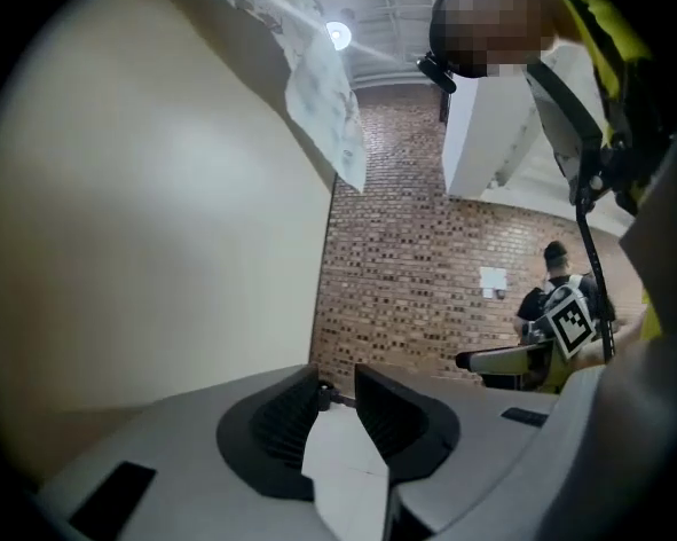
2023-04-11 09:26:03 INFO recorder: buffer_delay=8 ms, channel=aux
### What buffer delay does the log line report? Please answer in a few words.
8 ms

### Between pixel (x=416, y=170) and the brick wall at (x=420, y=271), how far is it? Answer in a sentence.
I get 1.18 m.

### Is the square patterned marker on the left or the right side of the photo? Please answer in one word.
Right

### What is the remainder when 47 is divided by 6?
The remainder when 47 is divided by 6 is 5.

### Is pixel (x=467, y=259) more remote from the camera than pixel (x=291, y=158)? (Y/N)
Y

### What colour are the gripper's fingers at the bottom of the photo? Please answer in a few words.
Black

### What's the length of the vector from pixel (x=347, y=175) to pixel (x=328, y=402)? Tell me briefly.
About 2.04 m, straight-line.

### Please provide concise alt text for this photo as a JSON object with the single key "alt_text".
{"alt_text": "Fisheye view past a gripper towards a brick wall, with a pale surface on the left and people on the right."}

